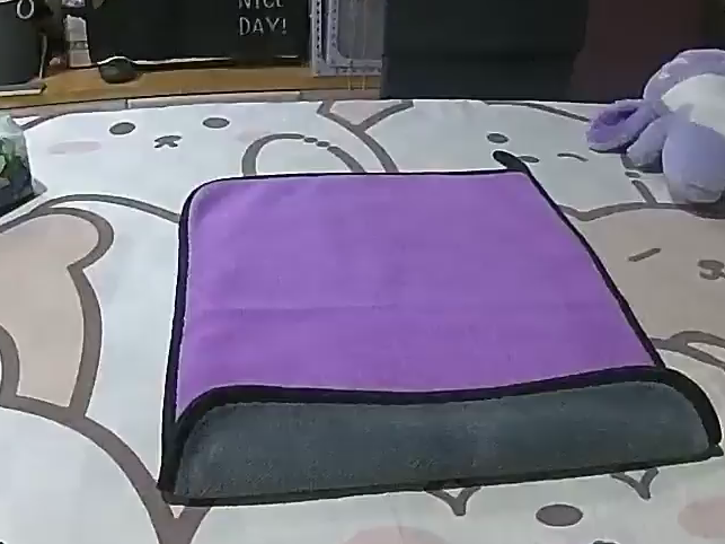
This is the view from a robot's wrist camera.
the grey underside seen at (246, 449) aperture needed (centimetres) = 4.0
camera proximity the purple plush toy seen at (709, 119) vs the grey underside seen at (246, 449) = grey underside
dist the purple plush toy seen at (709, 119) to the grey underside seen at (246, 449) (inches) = 20.3
